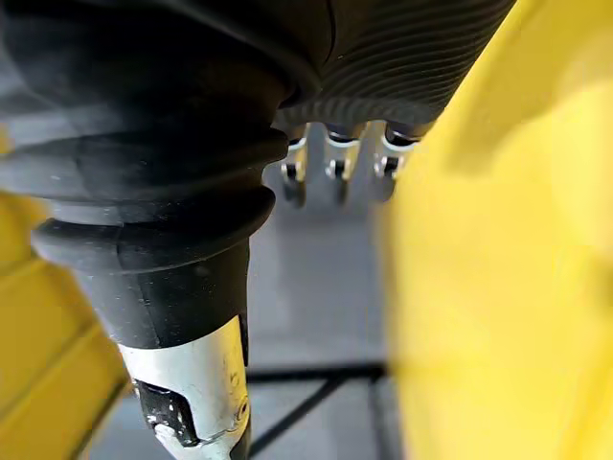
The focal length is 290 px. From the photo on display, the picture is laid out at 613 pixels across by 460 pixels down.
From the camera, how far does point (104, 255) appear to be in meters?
0.06

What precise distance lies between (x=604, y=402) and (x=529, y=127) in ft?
0.37

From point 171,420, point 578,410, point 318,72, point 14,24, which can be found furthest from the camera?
point 578,410

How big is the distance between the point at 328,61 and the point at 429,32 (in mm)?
23

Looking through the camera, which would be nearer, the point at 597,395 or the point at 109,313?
the point at 109,313

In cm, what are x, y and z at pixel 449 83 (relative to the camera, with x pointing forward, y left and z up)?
(8.0, -4.2, 4.4)

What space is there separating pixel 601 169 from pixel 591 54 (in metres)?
0.04

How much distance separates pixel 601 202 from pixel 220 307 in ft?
0.41

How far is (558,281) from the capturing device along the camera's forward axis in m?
0.12

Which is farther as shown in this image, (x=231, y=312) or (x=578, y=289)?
(x=578, y=289)

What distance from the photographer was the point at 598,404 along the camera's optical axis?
0.369 ft

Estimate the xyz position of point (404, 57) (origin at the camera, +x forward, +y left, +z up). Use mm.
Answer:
(69, -25, 44)

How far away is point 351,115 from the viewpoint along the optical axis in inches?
3.47

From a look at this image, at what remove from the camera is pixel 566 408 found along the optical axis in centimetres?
12.8

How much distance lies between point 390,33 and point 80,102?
0.06 meters

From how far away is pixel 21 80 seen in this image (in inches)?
1.55

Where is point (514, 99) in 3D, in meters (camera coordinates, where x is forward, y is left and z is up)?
(0.127, -0.095, 0.063)

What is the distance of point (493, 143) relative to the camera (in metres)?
0.14

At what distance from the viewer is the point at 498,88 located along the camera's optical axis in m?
0.14

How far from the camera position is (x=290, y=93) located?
6.4cm

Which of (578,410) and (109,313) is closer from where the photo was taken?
(109,313)

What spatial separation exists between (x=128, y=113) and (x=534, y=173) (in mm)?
146

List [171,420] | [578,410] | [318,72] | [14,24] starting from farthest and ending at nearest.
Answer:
[578,410] → [171,420] → [318,72] → [14,24]
